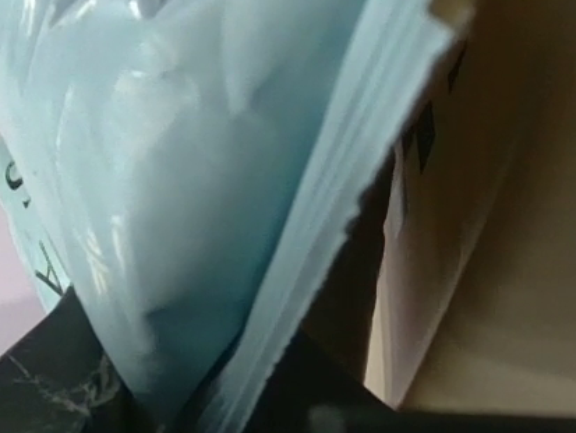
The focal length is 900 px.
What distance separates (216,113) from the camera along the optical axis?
0.255 feet

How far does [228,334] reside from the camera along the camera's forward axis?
3.56 inches

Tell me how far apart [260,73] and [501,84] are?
2.43 inches

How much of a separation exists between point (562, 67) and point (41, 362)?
6.9 centimetres

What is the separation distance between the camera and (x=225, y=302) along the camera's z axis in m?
0.088

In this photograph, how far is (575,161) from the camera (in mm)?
117

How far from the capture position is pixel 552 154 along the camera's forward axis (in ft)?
0.387

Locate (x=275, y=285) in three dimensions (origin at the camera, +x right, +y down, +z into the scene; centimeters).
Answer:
(-0.1, 0.6, 8.5)

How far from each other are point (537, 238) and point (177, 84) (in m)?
0.069

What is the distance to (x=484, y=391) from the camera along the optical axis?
16.3 centimetres

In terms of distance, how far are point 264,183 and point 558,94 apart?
0.048m

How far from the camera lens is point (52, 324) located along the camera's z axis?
4.13 inches

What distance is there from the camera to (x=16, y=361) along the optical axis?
3.68 inches

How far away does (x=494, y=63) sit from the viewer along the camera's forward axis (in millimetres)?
132

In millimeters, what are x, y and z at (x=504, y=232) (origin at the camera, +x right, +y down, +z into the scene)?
(30, 2, 132)

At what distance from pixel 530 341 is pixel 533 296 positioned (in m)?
0.012

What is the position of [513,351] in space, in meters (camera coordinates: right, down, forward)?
(0.036, 0.021, 0.151)
